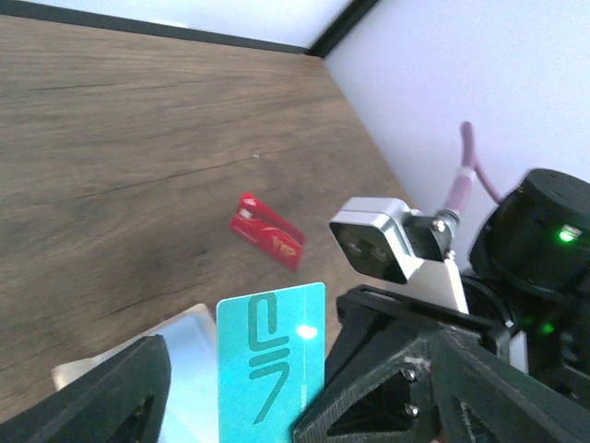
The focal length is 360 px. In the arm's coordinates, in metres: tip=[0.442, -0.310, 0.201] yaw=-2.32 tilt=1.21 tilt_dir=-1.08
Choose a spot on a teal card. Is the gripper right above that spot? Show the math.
Teal card: at (271, 332)
Going straight down, the gripper lands at: (96, 435)
Error right in the image ≈ 0.024 m
Error up in the image ≈ 0.026 m
Image right, in the arm's axes = (cos(yaw), sin(yaw)) = (cos(-2.32), sin(-2.32)) = (-0.681, -0.732)
Image up, in the arm's axes = (-sin(yaw), cos(yaw)) = (0.732, -0.681)
Move = error right × image right + error up × image up = 0.024 × (-0.681, -0.732) + 0.026 × (0.732, -0.681) = (0.003, -0.035) m
New position = tip + move = (0.442, -0.310) + (0.003, -0.035) = (0.445, -0.345) m
Length of the move = √(0.003² + (-0.035)²) = 0.035 m
Lined up (within 0.02 m)? 0.035 ≥ 0.02, so no
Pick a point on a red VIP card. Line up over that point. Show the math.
Red VIP card: at (254, 221)
Going straight down, the gripper lands at: (96, 435)
Error right in the image ≈ 0.089 m
Error up in the image ≈ 0.198 m
Image right, in the arm's axes = (cos(yaw), sin(yaw)) = (cos(-2.32), sin(-2.32)) = (-0.681, -0.732)
Image up, in the arm's axes = (-sin(yaw), cos(yaw)) = (0.732, -0.681)
Move = error right × image right + error up × image up = 0.089 × (-0.681, -0.732) + 0.198 × (0.732, -0.681) = (0.084, -0.200) m
New position = tip + move = (0.442, -0.310) + (0.084, -0.200) = (0.526, -0.510) m
Length of the move = √(0.084² + (-0.200)²) = 0.217 m
Lined up already (within 0.02 m)? 0.217 ≥ 0.02, so no
